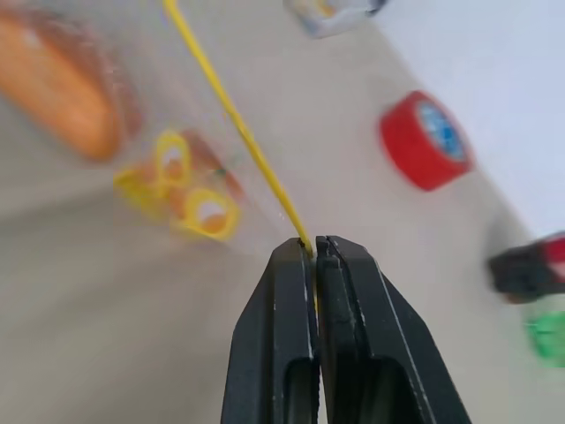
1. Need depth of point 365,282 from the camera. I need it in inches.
2.7 inches
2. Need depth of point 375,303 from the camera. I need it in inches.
2.5 inches
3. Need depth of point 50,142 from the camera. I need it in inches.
6.8 inches
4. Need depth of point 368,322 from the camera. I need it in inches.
2.4 inches
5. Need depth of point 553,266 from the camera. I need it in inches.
13.5 inches
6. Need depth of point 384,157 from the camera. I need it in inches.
15.1 inches
